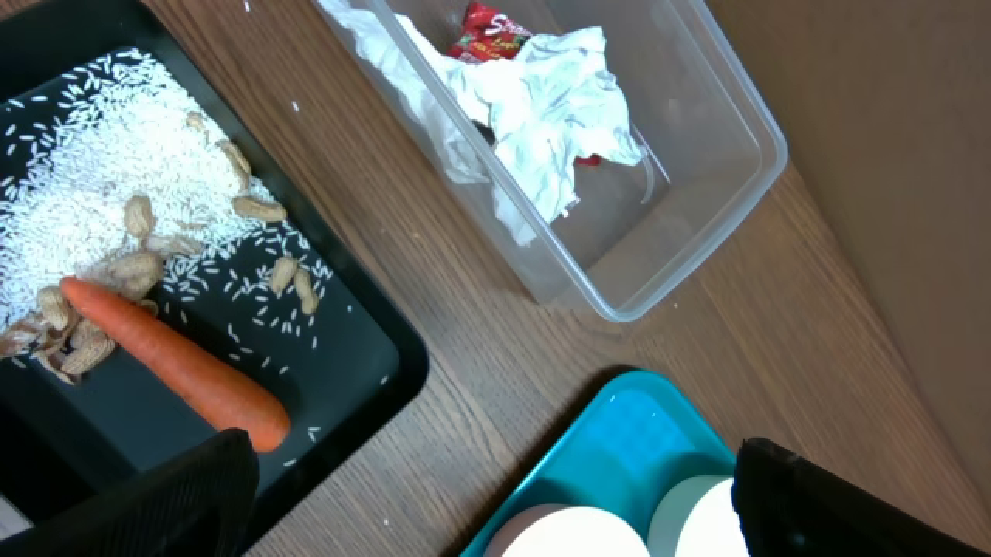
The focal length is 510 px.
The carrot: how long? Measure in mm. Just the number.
134
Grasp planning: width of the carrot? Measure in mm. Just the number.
24
